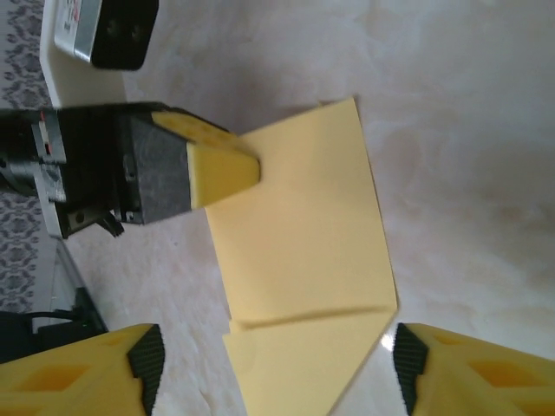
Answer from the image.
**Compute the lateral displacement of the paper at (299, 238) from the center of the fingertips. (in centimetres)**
Right: 1.2 cm.

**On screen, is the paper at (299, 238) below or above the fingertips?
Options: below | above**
above

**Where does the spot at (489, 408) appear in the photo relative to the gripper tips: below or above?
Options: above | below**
below

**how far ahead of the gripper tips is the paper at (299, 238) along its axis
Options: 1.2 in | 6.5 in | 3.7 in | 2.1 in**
3.7 in

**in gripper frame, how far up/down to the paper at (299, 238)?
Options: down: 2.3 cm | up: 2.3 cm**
down: 2.3 cm

